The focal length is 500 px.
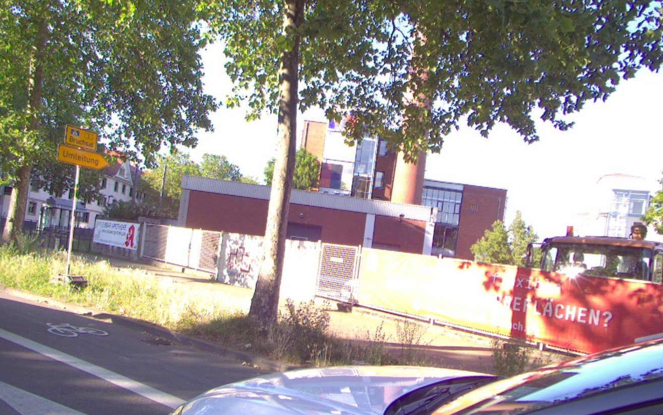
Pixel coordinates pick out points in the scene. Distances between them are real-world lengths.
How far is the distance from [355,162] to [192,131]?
37.7m

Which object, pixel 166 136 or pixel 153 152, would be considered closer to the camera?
pixel 153 152

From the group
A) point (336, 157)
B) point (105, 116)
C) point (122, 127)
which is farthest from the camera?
point (336, 157)

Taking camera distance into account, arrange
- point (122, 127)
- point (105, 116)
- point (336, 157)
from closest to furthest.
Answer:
point (105, 116) → point (122, 127) → point (336, 157)

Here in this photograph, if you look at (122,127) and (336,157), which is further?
(336,157)

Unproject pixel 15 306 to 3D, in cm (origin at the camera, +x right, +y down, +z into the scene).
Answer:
(-556, 166, 838)

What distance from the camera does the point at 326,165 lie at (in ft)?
181

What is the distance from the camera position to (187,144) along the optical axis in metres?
18.3

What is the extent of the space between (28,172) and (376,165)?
50981mm

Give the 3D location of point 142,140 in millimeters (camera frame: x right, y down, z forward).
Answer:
(-7917, -2671, 20802)

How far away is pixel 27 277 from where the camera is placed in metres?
10.7

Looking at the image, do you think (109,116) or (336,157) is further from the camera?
(336,157)

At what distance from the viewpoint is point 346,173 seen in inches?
2169

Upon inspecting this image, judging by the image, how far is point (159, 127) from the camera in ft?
61.0

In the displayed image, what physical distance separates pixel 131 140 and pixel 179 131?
82.3 inches

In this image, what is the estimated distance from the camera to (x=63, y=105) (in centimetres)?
2153

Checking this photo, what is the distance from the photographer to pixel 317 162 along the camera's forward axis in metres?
54.0

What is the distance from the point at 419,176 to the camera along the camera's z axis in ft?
183

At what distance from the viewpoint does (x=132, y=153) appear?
1971cm

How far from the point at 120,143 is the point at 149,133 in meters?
1.42

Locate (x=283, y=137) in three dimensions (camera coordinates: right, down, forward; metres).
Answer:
(-0.80, -1.09, 8.19)

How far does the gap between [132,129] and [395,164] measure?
3958 centimetres

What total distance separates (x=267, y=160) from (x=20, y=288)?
45.8 m
